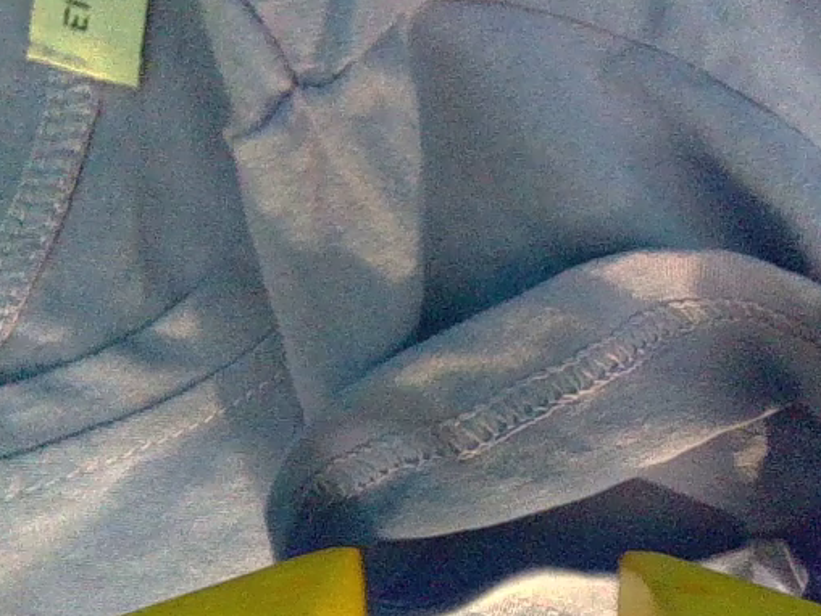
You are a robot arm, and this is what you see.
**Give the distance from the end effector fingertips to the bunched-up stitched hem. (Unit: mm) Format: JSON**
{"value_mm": 32}

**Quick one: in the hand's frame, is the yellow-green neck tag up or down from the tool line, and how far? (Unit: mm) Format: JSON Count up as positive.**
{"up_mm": 76}

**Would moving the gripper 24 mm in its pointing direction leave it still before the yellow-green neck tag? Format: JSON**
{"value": true}

